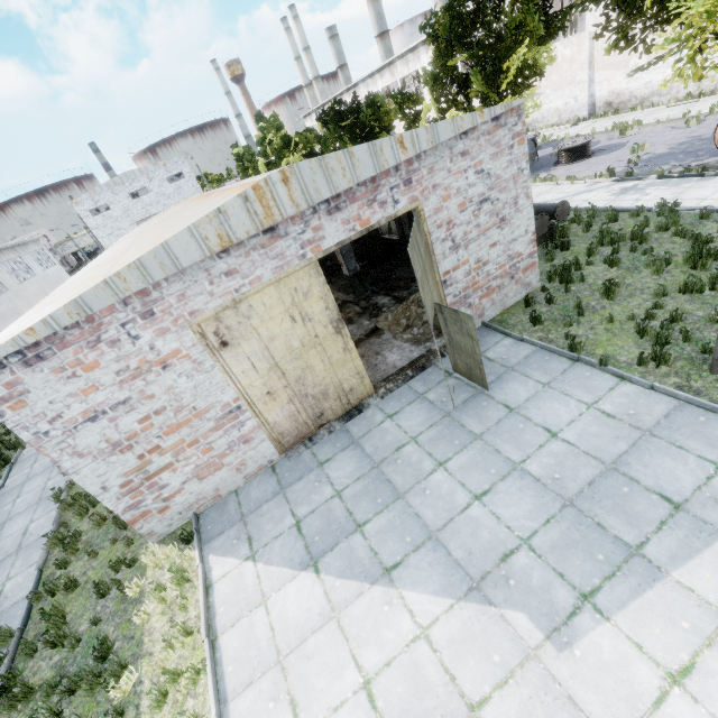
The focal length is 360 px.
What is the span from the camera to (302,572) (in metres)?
6.43

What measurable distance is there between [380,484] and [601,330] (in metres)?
6.46

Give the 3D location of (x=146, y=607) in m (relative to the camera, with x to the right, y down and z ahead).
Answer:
(-4.03, 4.71, 6.81)

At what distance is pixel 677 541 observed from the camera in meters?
4.91

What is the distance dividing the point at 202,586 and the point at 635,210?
54.6 feet

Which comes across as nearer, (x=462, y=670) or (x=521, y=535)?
(x=462, y=670)

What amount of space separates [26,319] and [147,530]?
17.0 feet

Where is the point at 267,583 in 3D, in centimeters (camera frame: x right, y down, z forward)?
(-165, 407, 650)

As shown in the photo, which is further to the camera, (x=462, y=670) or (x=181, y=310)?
(x=181, y=310)

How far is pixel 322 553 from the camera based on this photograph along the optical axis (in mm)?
6594

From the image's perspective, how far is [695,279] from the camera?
29.3 feet

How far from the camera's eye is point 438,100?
15.4 meters

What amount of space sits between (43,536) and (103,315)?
6.92m

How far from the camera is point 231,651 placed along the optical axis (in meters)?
5.79

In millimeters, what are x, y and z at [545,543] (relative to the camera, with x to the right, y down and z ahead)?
(2833, 2799, 5445)

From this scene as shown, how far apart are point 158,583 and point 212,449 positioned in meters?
2.67

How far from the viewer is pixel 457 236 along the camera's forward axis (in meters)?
9.09

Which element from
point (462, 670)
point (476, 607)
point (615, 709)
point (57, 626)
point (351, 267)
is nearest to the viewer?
point (615, 709)

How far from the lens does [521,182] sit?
9.41 meters

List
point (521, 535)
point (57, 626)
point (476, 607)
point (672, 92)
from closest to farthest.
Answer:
1. point (476, 607)
2. point (521, 535)
3. point (57, 626)
4. point (672, 92)

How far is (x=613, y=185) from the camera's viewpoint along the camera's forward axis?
1537 centimetres

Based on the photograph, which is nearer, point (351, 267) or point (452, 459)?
point (452, 459)

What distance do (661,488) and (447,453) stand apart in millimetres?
3391
